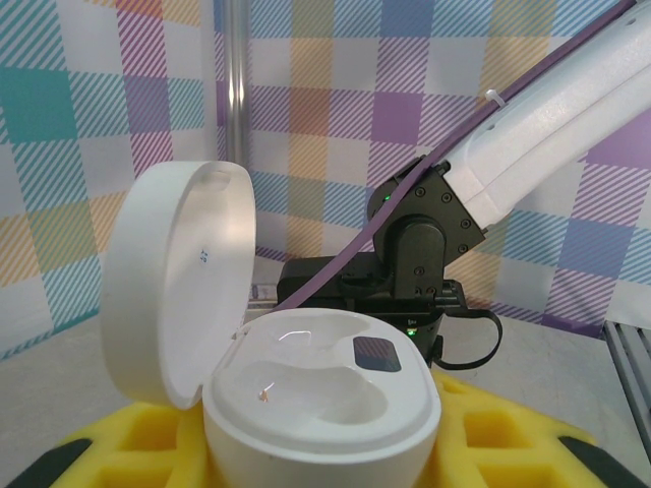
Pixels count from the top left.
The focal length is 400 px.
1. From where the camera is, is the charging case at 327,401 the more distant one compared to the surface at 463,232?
No.
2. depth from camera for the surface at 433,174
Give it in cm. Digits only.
25.0
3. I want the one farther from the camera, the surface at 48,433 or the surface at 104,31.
surface at 104,31
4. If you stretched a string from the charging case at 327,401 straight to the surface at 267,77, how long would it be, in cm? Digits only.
82.7
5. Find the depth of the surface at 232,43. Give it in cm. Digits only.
77.7
